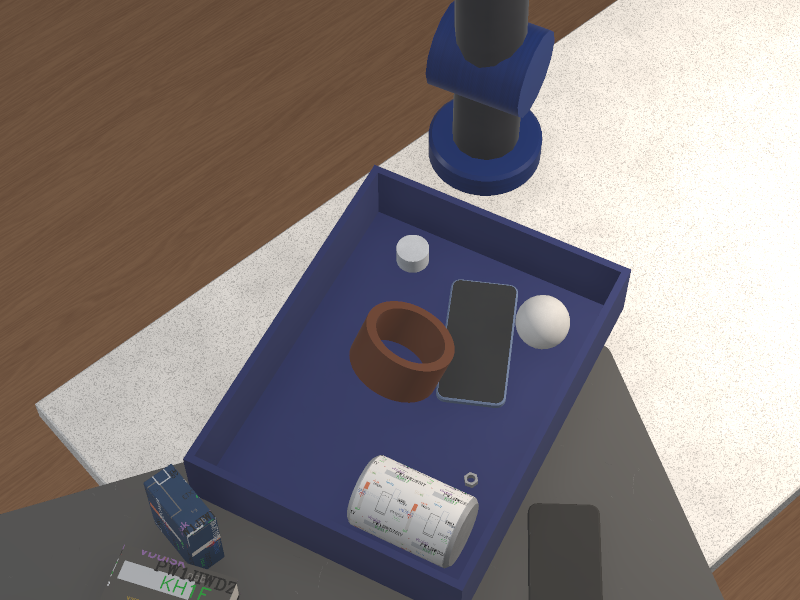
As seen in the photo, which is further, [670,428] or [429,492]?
[670,428]

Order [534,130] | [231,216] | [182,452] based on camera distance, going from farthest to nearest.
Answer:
[231,216]
[534,130]
[182,452]

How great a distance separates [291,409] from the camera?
5.695 ft

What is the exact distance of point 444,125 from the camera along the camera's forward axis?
1897mm

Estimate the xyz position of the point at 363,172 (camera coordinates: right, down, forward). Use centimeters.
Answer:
(-6.7, -23.4, 309.0)

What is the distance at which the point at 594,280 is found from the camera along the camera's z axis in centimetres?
177.5

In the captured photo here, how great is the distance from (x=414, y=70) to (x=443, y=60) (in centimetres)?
148.3

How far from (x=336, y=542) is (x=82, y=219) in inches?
61.61

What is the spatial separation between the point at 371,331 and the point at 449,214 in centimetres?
19.0

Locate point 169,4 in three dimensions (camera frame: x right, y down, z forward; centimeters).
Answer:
(-45.4, -58.2, 331.5)

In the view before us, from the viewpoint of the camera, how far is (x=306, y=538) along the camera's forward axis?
1.633 m

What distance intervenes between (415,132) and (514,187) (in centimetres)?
127.5

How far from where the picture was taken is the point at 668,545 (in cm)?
165.6

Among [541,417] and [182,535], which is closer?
[182,535]

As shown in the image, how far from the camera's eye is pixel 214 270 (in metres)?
2.974

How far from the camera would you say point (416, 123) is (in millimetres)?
3152

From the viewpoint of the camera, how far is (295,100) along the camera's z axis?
3182 mm

